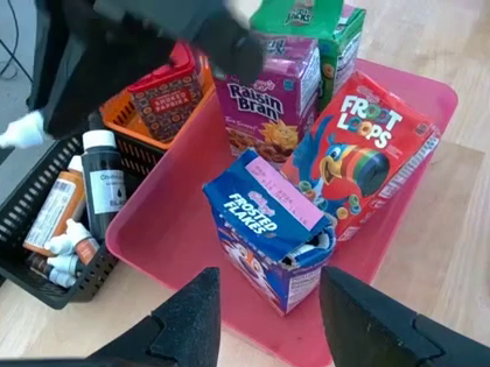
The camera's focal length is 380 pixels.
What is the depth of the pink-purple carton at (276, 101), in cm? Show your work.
True size ≈ 7.8 cm
Endpoints: (219, 98), (317, 104)
Apparent size = √((317 - 219)² + (104 - 98)²) = 98 px
Depth = focal length · true size / apparent size = 380 · 7.8 / 98 = 30.2 cm
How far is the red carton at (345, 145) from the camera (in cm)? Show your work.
True size ≈ 7.8 cm
Endpoints: (316, 120), (396, 190)
Apparent size = √((396 - 316)² + (190 - 120)²) = 106 px
Depth = focal length · true size / apparent size = 380 · 7.8 / 106 = 28.0 cm
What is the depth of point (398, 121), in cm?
25.9
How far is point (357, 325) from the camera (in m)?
0.08
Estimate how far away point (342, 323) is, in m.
0.09
